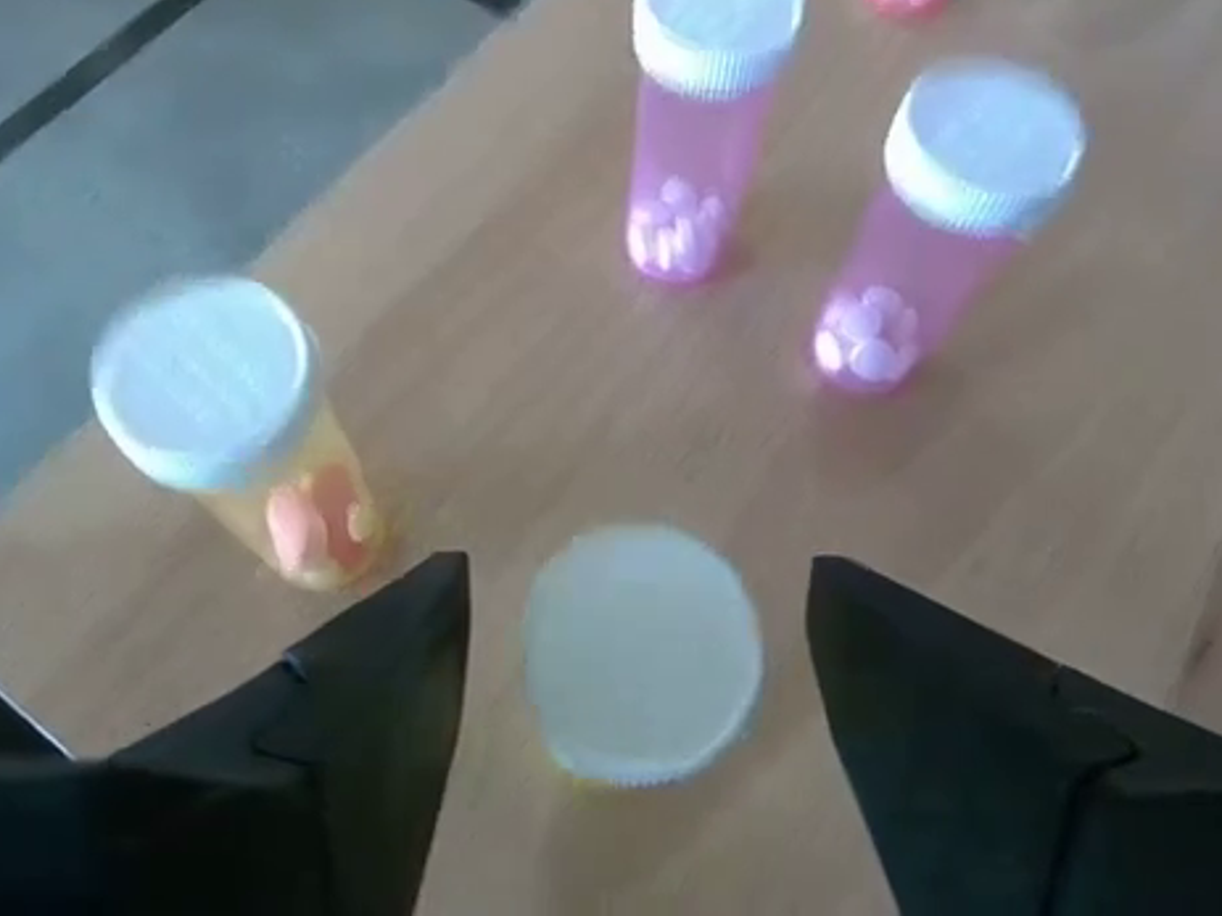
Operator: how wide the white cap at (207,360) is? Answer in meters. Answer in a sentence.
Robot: To grasp the white cap at (207,360), the gripper must open about 0.026 meters.
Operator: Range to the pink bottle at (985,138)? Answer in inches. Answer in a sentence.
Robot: The pink bottle at (985,138) sits 4.8 inches from the camera.
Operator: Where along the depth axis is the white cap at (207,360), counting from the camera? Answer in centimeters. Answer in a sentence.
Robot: The depth of the white cap at (207,360) is 10.6 centimeters.
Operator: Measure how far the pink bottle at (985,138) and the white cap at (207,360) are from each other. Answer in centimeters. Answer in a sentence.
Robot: The vector from the pink bottle at (985,138) to the white cap at (207,360) has a length of 11.1 centimeters.
